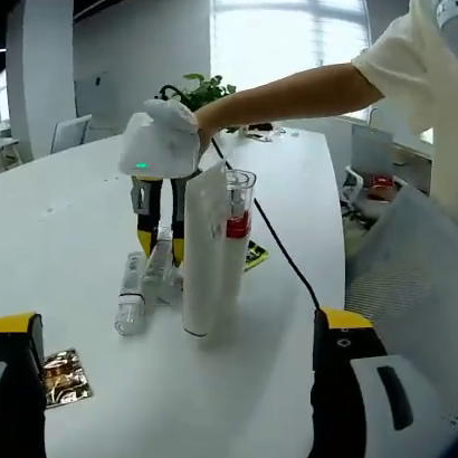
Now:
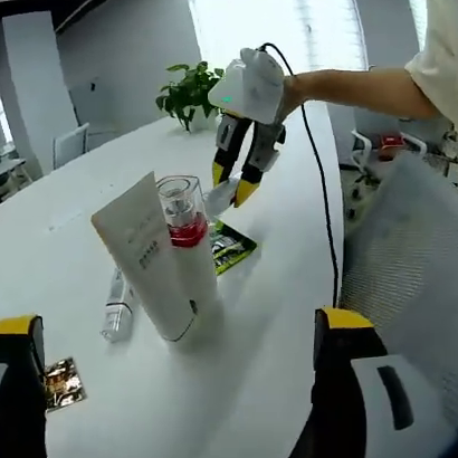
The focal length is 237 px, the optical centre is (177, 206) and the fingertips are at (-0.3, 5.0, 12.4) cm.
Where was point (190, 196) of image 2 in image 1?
[246, 190]
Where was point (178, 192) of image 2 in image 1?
[235, 184]
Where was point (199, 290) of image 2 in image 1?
[231, 287]
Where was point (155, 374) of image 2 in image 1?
[174, 372]
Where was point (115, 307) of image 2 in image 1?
[130, 298]
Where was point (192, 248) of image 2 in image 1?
[241, 241]
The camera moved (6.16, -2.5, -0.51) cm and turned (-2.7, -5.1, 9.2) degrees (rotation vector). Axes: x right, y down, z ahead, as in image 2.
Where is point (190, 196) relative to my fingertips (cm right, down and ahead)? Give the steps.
Same point in image 1: (246, 190)
Lens distortion: small
With the camera's turn undone = (246, 190) rotated by (2.7, 5.1, -9.2) degrees = (265, 165)
Disparity in x = 265 - 190 = 75 px
Pixels from centre = 265 - 177 = 88 px
Depth = (focal length · move right - pixels from centre · move ahead) / disparity = (237 · 6.16 - 88 · (-0.51)) / 75 = (1459.92 - (-44.88)) / 75 = 1504.8 / 75 = 20.1 cm
Right of the camera = (x - centre x) · depth / focal length = (190 - 177) · 20.1 / 237 = 1.1 cm
Down from the camera = (y - centre y) · depth / focal length = (196 - 206) · 20.1 / 237 = -0.8 cm
From the fingertips = (right, down, depth) - fingertips = (1.1, -0.8, 20.1) - (-0.3, 5.0, 12.4) = (1.4, -5.8, 7.7) cm
Would the fingertips close on that exact spot? no
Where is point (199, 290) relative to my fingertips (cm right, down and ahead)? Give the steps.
Same point in image 1: (231, 287)
Lens distortion: small
With the camera's turn undone = (231, 287) rotated by (2.7, 5.1, -9.2) degrees = (264, 265)
Disparity in x = 264 - 199 = 65 px
Pixels from centre = 264 - 177 = 87 px
Depth = (focal length · move right - pixels from centre · move ahead) / disparity = (237 · 6.16 - 87 · (-0.51)) / 65 = (1459.92 - (-44.37)) / 65 = 1504.29 / 65 = 23.1 cm
Right of the camera ≈ 2.2 cm
Down from the camera ≈ 8.7 cm
From the fingertips = (right, down, depth) - fingertips = (2.2, 8.7, 23.1) - (-0.3, 5.0, 12.4) = (2.5, 3.7, 10.7) cm
Would the fingertips close on that exact spot? no
